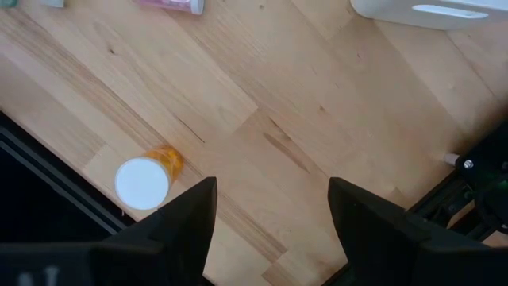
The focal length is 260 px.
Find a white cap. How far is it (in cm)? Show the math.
Location: (144, 179)
Opposite edges: (116, 173), (167, 192)
Size in the image = √((167 − 116)² + (192 − 173)²) = 54 px
Physical size ≈ 4.4 cm
Depth = focal length × physical size ÷ size in the image = 260 × 4.4 ÷ 54 = 21.2 cm
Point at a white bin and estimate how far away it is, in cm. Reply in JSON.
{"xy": [436, 14], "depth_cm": 19.5}
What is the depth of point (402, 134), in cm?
28.3
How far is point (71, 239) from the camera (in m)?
0.29
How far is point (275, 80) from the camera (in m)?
0.27
